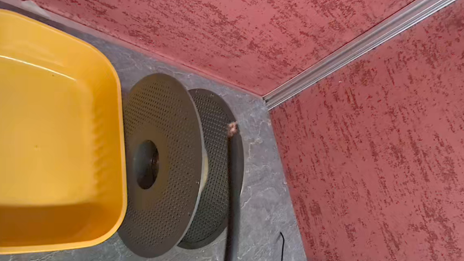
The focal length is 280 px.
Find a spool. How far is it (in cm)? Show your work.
Location: (176, 121)
Edges: (173, 246), (181, 84)
Size in the image = sqrt((181 - 173)^2 + (246 - 84)^2) = 162 px
Actual size ≈ 16.3 cm
Distance from the camera = focal length * actual size / size in the image = 280 * 16.3 / 162 = 28.2 cm
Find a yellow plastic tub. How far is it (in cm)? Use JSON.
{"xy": [29, 183], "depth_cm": 32.1}
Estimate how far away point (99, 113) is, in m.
0.387
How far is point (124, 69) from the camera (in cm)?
47.7
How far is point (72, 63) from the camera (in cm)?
37.3
